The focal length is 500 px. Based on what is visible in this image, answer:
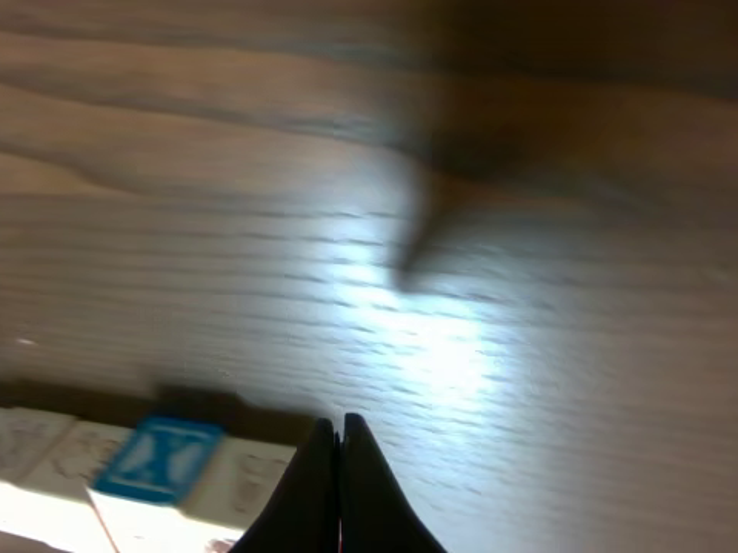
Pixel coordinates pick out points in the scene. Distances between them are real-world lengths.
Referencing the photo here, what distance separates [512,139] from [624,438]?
7.6 centimetres

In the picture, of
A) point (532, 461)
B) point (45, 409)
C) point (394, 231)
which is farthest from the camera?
point (45, 409)

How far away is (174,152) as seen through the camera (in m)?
0.111

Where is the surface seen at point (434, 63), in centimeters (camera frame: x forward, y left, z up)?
(9.0, -1.2, 3.8)

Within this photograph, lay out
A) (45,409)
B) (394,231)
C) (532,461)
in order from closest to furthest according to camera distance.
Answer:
(394,231), (532,461), (45,409)

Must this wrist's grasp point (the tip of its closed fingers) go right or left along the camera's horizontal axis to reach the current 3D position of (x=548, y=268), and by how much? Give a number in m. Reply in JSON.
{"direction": "right", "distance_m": 0.044}

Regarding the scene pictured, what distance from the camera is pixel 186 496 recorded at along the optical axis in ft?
0.435

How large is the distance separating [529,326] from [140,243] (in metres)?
0.097

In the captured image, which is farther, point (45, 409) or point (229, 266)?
point (45, 409)

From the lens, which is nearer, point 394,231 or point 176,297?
point 394,231

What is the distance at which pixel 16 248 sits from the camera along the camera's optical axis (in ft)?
0.450

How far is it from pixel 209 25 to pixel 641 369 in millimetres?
114

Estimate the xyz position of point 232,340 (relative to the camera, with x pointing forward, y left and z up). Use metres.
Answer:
(0.134, 0.037, -0.017)

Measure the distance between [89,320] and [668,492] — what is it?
162 millimetres

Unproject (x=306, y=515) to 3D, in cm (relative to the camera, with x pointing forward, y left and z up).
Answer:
(6.0, 0.8, -2.9)

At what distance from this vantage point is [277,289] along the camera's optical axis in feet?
0.402

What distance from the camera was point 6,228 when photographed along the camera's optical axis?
5.28 inches

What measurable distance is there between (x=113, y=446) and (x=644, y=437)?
153 millimetres

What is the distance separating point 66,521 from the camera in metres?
0.146

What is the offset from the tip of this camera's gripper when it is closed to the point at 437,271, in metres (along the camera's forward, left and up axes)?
(0.016, -0.023, 0.036)

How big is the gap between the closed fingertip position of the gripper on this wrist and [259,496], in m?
0.054

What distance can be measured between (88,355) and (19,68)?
8.6cm

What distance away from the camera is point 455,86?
0.092 m

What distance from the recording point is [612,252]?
100mm

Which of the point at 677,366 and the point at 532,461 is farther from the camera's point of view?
the point at 532,461

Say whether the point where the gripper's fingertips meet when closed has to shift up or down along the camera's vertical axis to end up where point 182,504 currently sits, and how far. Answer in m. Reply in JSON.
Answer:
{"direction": "down", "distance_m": 0.027}

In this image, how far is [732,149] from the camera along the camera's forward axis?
0.087m
